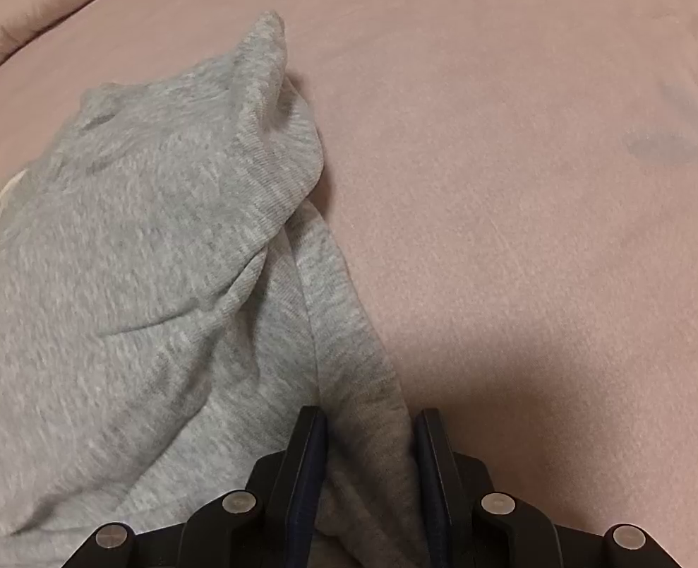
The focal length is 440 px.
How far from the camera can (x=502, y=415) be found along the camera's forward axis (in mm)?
106

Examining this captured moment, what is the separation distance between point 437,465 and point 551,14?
0.758 feet

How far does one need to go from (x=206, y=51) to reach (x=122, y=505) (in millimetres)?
237

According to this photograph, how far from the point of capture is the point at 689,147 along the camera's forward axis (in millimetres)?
132

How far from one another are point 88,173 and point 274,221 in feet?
0.376

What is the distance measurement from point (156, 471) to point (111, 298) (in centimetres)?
5.9

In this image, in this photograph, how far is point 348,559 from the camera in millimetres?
95

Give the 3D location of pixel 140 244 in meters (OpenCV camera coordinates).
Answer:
(-0.071, -0.014, 0.137)

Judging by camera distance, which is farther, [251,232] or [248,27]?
[248,27]

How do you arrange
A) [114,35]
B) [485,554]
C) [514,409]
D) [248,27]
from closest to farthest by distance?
[485,554], [514,409], [248,27], [114,35]

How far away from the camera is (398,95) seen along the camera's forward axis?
171mm

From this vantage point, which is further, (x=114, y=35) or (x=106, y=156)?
(x=114, y=35)

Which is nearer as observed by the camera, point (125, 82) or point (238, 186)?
point (238, 186)

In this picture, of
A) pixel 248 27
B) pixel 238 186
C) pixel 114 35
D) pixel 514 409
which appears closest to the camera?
pixel 514 409

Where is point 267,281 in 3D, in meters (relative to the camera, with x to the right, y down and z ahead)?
(-0.024, -0.001, 0.130)

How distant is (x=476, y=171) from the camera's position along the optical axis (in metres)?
0.144

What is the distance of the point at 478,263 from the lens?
0.419 feet

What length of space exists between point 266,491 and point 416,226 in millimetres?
92

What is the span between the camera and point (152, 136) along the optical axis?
0.163m

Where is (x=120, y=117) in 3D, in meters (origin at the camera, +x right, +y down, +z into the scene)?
(-0.113, -0.083, 0.183)

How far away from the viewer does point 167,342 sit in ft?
0.393

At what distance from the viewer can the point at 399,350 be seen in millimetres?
120

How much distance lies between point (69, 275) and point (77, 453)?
6.9 centimetres
